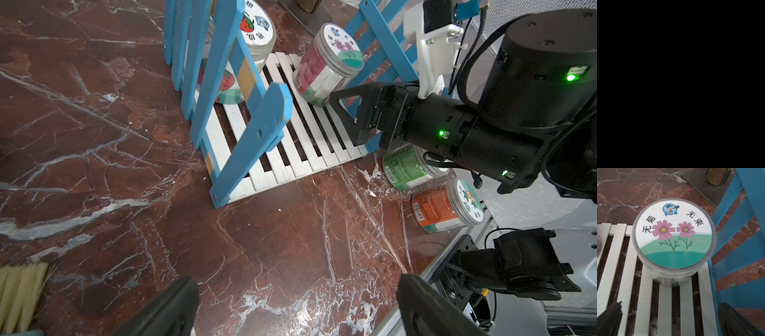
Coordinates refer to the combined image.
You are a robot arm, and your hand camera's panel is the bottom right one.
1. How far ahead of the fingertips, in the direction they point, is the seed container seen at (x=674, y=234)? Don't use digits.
Three centimetres
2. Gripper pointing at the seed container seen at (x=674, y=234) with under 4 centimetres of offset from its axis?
No
